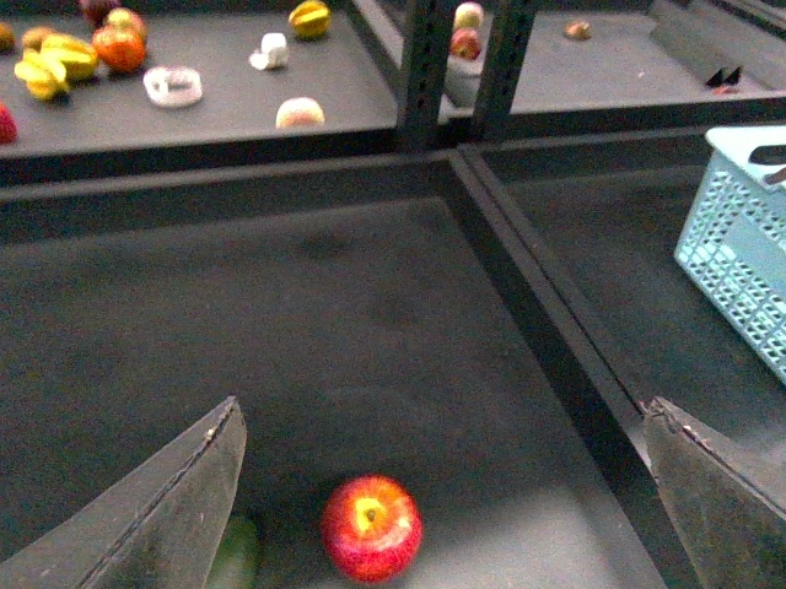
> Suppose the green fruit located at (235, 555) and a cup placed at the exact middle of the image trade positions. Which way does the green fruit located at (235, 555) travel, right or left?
right
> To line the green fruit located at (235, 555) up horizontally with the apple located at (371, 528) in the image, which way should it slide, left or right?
right
